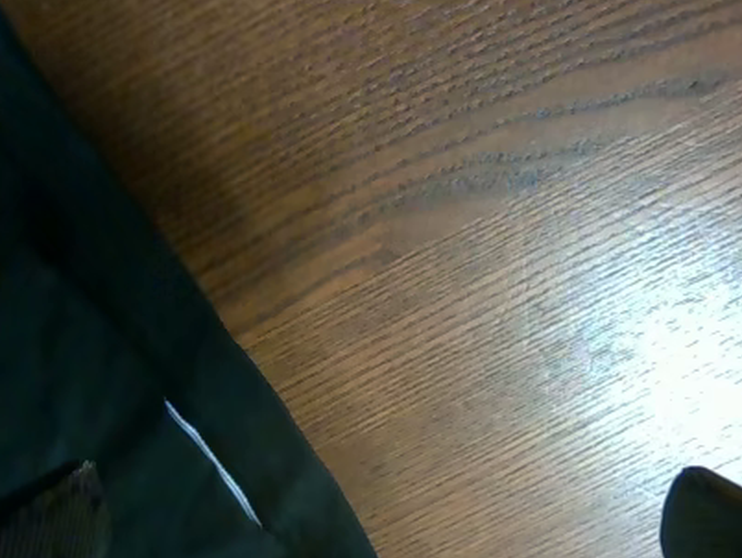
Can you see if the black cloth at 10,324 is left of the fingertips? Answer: yes
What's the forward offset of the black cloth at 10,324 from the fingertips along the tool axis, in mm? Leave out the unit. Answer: 63
